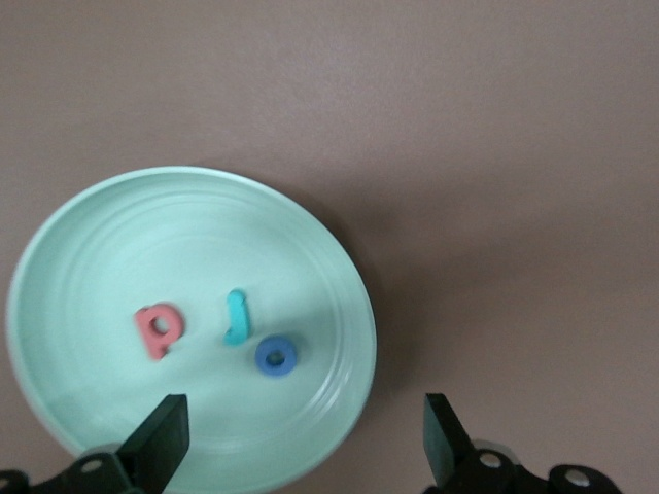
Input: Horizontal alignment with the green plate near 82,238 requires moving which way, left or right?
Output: Left
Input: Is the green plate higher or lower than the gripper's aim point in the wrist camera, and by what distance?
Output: Up by 6.5 centimetres
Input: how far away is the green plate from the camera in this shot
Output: 21.1 centimetres
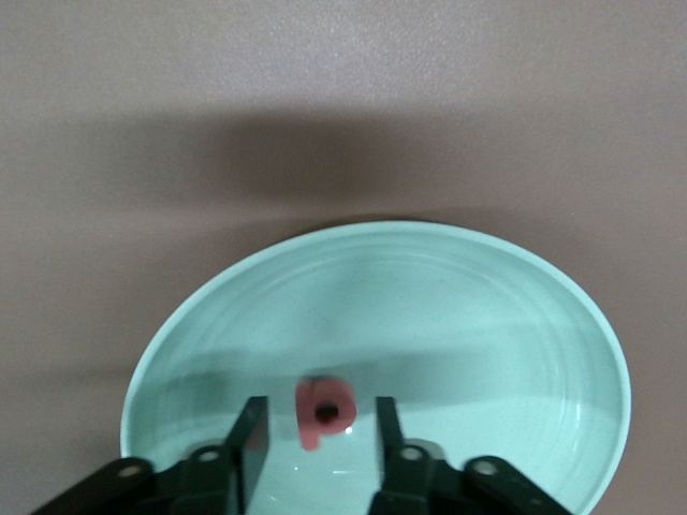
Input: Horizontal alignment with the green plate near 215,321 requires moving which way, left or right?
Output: Left
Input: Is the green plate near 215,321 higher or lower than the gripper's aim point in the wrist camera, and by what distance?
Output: Up by 4.3 centimetres
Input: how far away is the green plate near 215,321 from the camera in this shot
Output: 14.4 centimetres
